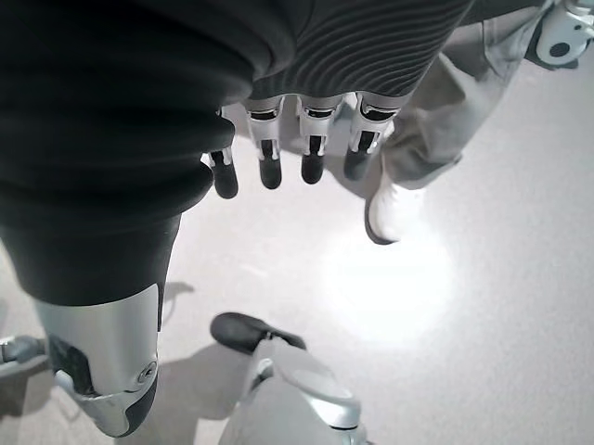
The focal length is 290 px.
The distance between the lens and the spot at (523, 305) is 21 inches.
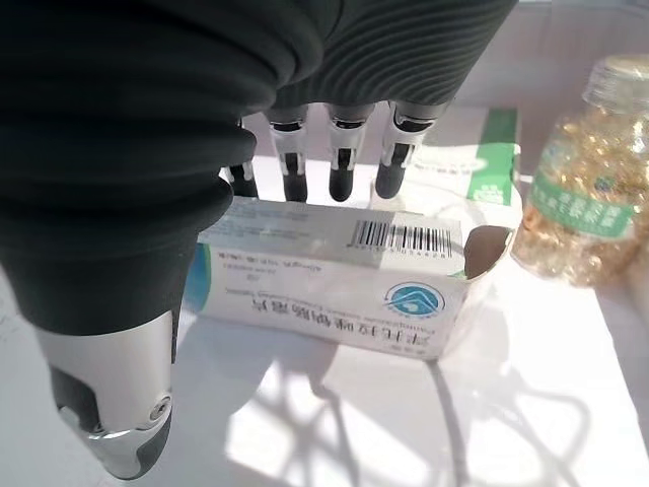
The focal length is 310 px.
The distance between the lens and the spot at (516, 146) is 8 inches.
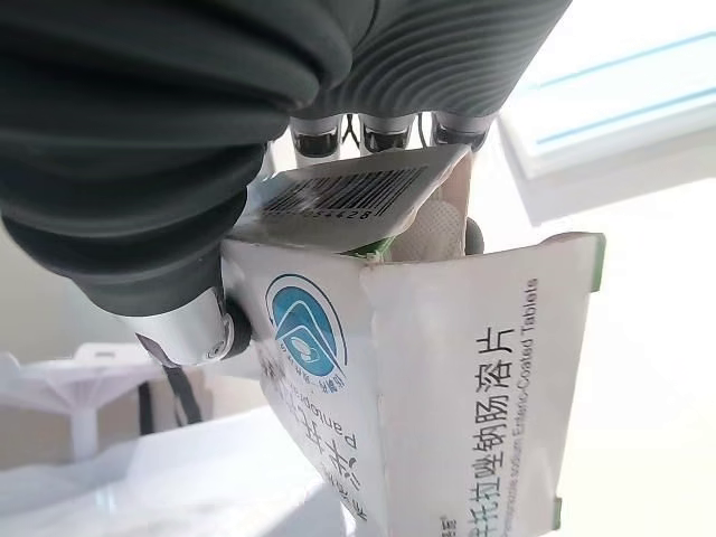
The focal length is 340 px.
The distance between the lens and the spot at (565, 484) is 20 inches.
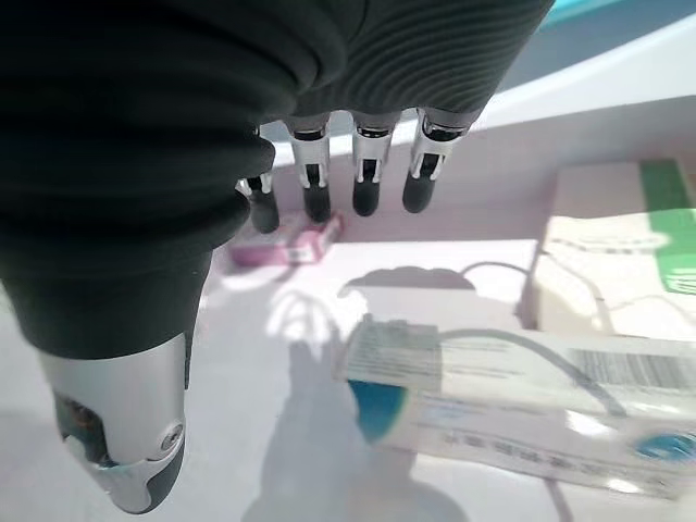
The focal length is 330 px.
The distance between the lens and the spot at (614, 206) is 9 inches.
